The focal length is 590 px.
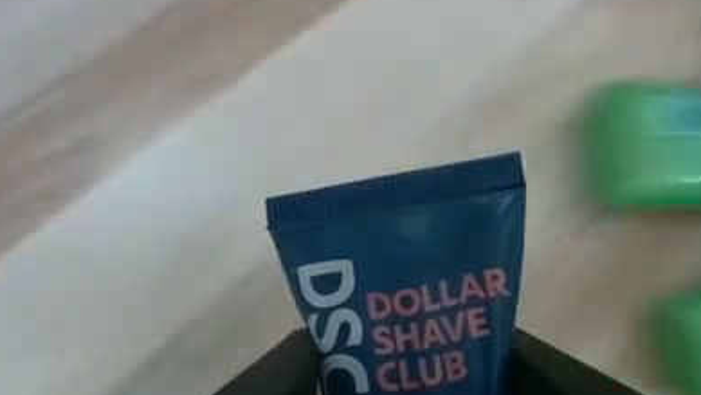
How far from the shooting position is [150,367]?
151mm

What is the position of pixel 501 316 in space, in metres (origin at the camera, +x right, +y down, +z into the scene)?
(0.024, 0.019, 0.093)

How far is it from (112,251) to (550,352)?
0.113 meters

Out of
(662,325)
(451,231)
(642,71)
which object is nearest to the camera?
(451,231)

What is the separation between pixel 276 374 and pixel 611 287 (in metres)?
0.139

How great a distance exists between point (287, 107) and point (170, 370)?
3.10 inches

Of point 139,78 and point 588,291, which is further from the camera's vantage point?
point 588,291

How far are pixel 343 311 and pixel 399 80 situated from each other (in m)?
0.098

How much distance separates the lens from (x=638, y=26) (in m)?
0.199

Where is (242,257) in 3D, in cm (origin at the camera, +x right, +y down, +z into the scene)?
(-3.0, 1.7, 16.0)

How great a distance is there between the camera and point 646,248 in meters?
0.188

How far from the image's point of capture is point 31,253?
14.9 cm

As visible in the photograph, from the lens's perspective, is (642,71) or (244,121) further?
(642,71)

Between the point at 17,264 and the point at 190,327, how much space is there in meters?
0.046

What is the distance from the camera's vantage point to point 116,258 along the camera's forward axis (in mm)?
153

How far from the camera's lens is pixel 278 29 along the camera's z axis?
17.1cm

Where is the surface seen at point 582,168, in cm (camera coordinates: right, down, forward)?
(7.0, -0.8, 17.7)

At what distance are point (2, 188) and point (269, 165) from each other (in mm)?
68

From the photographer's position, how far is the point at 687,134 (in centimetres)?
16.5

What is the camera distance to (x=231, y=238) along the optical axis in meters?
0.160

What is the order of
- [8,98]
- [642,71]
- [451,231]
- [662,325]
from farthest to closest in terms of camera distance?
[642,71] → [662,325] → [8,98] → [451,231]

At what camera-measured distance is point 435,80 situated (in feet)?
0.589

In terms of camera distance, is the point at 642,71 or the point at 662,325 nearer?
the point at 662,325
